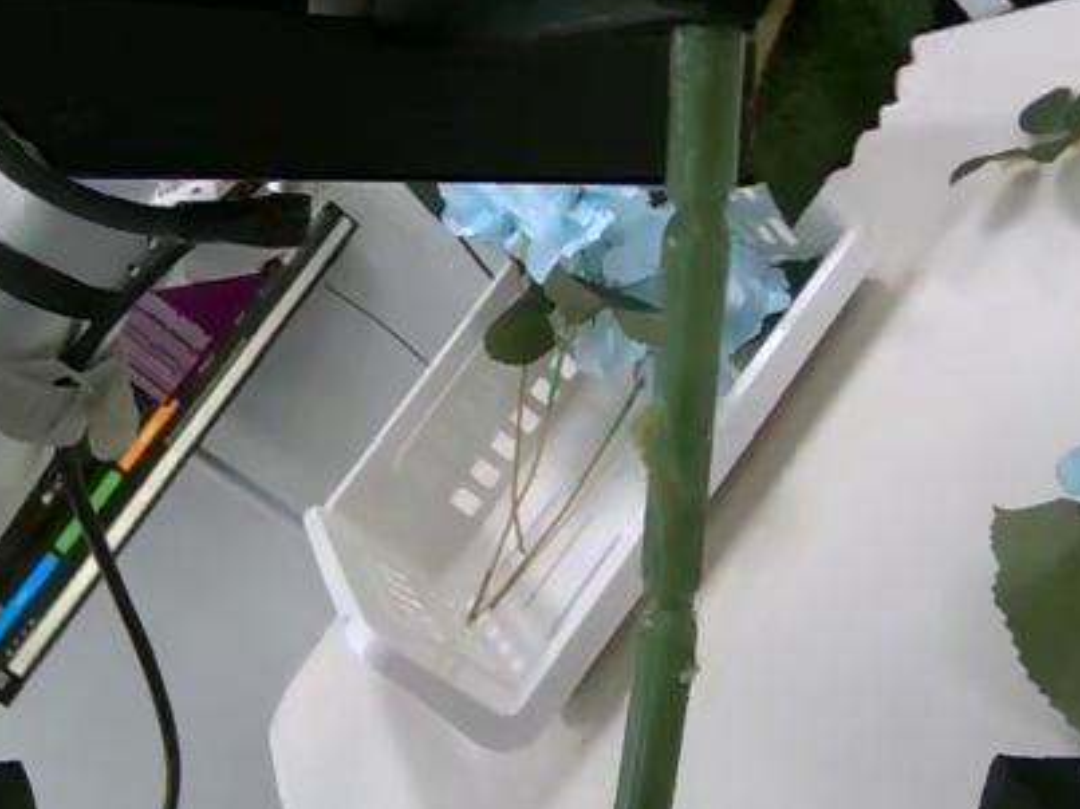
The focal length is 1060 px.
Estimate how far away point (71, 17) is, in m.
0.107
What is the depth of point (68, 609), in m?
1.750
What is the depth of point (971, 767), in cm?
36.2
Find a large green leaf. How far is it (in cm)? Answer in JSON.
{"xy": [1070, 593], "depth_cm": 34.5}
